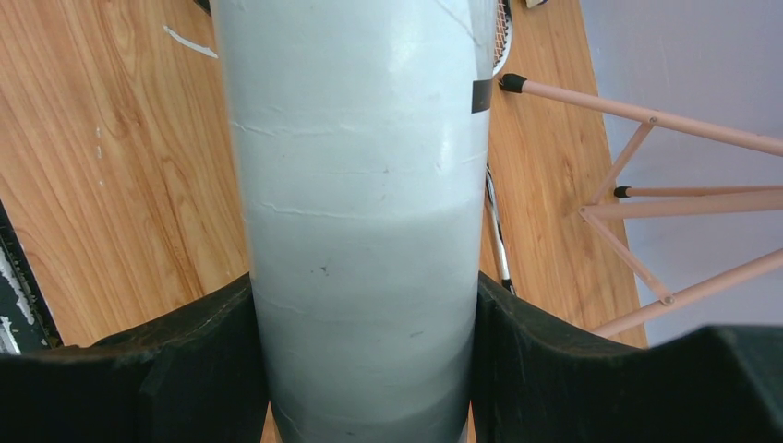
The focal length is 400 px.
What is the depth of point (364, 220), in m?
0.074
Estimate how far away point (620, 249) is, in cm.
43.0
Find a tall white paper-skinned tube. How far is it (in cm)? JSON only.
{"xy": [357, 76], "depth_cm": 6.6}
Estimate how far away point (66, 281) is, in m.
0.197
